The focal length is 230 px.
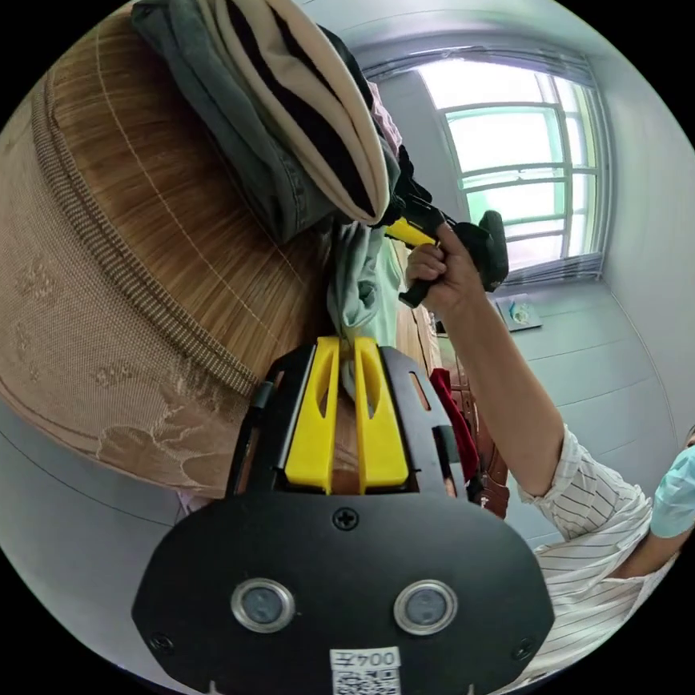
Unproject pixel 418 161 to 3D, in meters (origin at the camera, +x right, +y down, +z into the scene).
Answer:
(0.773, -1.997, 1.870)

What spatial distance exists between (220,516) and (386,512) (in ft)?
0.140

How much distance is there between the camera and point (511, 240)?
8.154 feet

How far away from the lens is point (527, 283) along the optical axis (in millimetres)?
2690

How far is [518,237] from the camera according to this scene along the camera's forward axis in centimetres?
242.8

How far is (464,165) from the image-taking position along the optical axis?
6.252ft

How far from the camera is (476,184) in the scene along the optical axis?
2052 millimetres

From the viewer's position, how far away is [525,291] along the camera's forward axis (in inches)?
108.50

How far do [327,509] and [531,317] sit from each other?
3574 mm

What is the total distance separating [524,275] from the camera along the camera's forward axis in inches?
104.46

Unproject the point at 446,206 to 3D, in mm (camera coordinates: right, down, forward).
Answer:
(1185, -1674, 2232)

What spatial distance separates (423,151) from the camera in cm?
177.5

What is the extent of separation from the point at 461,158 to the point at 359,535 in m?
3.150

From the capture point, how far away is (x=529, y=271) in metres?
2.592

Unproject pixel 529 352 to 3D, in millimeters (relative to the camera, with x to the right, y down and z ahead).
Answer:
(2265, 73, 2275)
